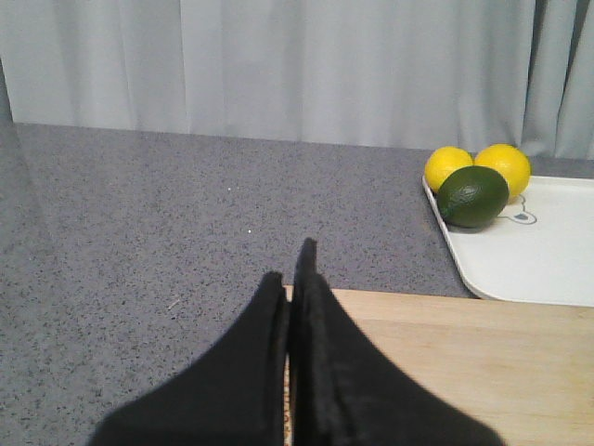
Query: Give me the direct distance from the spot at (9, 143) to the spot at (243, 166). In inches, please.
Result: My estimate is 14.1 inches.
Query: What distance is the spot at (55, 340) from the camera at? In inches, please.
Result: 13.9 inches.
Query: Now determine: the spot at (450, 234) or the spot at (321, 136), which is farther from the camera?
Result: The spot at (321, 136) is the more distant one.
